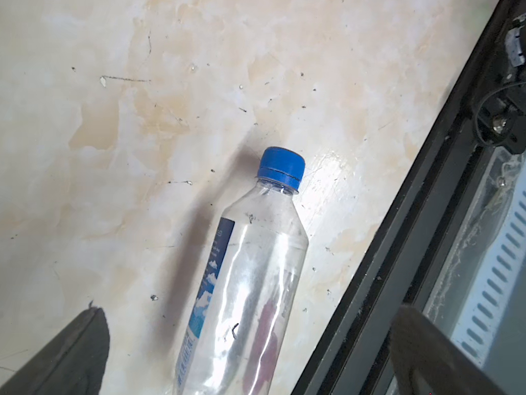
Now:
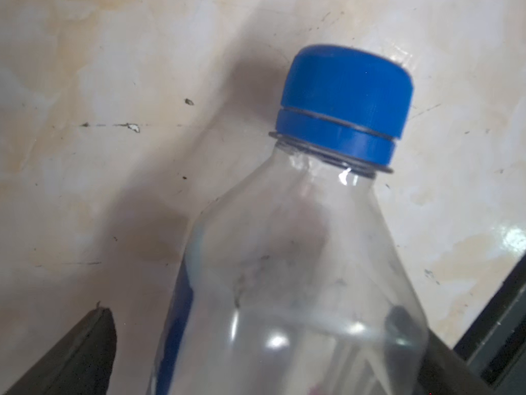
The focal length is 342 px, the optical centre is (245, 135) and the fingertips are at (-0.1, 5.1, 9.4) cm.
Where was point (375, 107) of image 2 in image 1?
[292, 167]
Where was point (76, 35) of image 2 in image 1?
[167, 145]
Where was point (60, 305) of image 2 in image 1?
[155, 268]
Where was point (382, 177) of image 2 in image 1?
[295, 195]
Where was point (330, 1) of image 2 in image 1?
[269, 127]
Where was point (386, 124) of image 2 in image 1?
[296, 174]
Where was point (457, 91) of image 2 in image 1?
[328, 161]
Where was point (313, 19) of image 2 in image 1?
[262, 134]
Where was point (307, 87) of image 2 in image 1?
[268, 160]
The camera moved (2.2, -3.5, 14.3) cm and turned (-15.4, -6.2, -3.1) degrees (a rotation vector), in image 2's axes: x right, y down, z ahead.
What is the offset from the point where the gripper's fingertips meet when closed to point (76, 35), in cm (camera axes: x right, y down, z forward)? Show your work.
In image 1: (167, 145)
Lens distortion: small
Corrected for the turn = (167, 145) rotated by (15.4, 6.2, 3.1) degrees = (206, 49)
Parallax in x = 206 − 76 = 130 px
Pixels from centre = 206 − 245 = -39 px
Depth = (focal length × move right − pixels from centre × move ahead) ÷ parallax = (342 × 2.2 − (-39) × 14.3) ÷ 130 = (752.4 − (-557.7)) ÷ 130 = 1310.1 ÷ 130 = 10.1 cm
Right of the camera ≈ -5.0 cm
Down from the camera ≈ -2.8 cm
From the fingertips = (right, down, depth) − fingertips = (-5.0, -2.8, 10.1) − (-0.1, 5.1, 9.4) = (-4.9, -7.9, 0.7) cm
If I closed now, would that point be between the fingertips? no
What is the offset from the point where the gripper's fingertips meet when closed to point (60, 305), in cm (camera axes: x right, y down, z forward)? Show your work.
In image 1: (155, 268)
Lens distortion: small
Corrected for the turn = (155, 268) rotated by (15.4, 6.2, 3.1) degrees = (194, 165)
Parallax in y = 165 − 305 = -140 px
Pixels from centre = 165 − 135 = 30 px
Depth = (focal length × move down − pixels from centre × move ahead) ÷ parallax = (342 × (-3.5) − 30 × 14.3) ÷ (-140) = (-1197 − 429) ÷ (-140) = -1626 ÷ (-140) = 11.6 cm
Right of the camera ≈ -6.3 cm
Down from the camera ≈ 5.4 cm
From the fingertips = (right, down, depth) − fingertips = (-6.3, 5.4, 11.6) − (-0.1, 5.1, 9.4) = (-6.2, 0.3, 2.2) cm
If I closed now, would that point be between the fingertips? no
